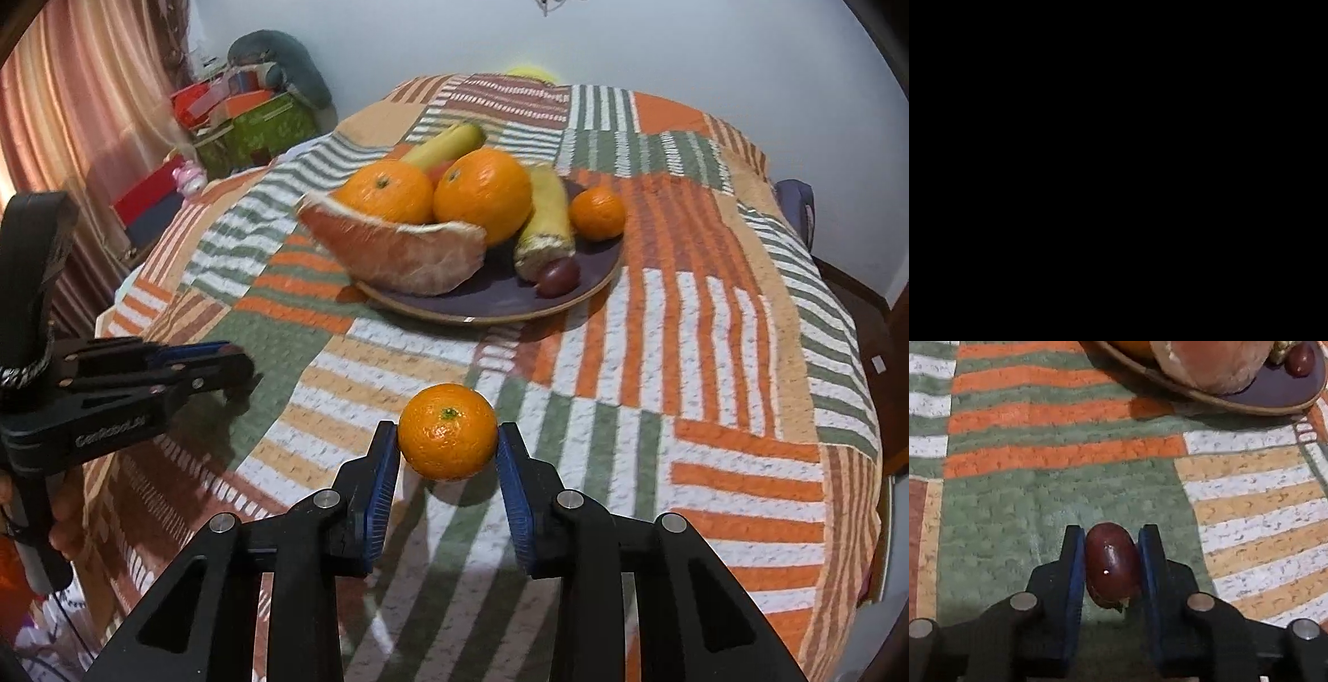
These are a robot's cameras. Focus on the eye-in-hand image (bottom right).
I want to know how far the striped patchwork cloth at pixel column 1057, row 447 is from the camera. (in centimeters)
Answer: 15.6 cm
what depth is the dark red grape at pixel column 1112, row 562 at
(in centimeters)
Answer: 11.2 cm
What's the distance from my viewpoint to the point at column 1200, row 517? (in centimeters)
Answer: 15.2 cm
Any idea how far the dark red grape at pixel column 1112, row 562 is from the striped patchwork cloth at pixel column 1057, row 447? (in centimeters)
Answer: 6.9 cm
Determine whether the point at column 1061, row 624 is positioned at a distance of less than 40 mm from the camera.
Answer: no
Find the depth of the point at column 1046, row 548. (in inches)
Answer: 5.3 in
